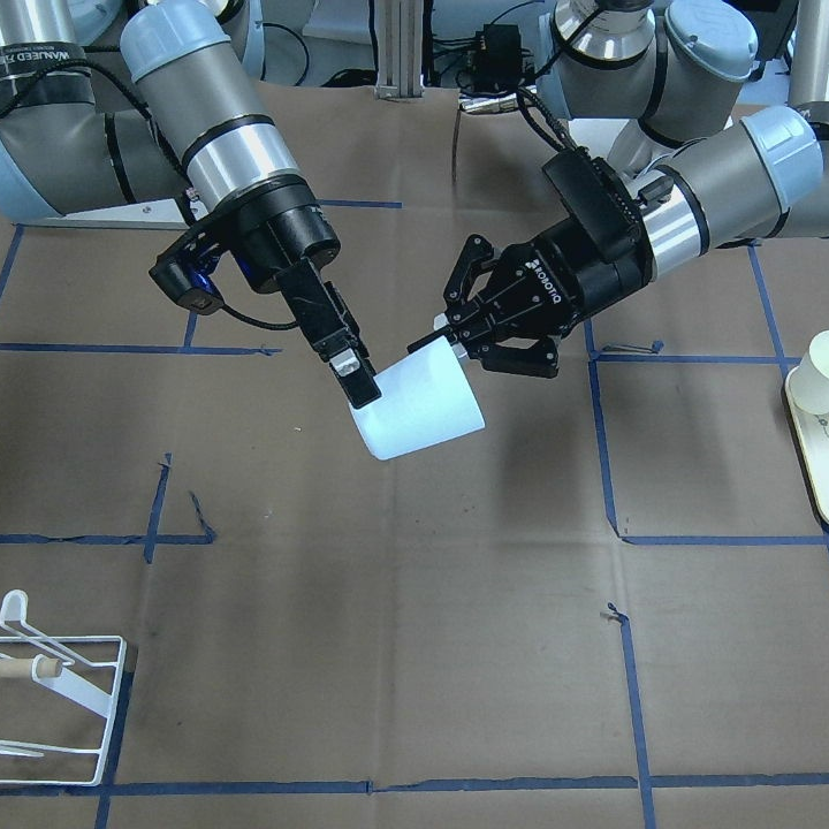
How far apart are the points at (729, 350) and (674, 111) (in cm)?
30.1
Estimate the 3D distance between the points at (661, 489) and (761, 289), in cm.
33.4
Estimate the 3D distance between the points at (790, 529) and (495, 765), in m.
0.41
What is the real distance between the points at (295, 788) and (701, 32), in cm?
90.9
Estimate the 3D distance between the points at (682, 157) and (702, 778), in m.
0.56
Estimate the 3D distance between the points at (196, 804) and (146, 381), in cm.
46.6
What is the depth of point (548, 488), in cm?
89.3
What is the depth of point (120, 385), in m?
0.93
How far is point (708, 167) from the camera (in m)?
0.58
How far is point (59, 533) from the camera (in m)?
0.84
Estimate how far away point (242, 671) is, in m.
0.78
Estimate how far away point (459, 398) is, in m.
0.57
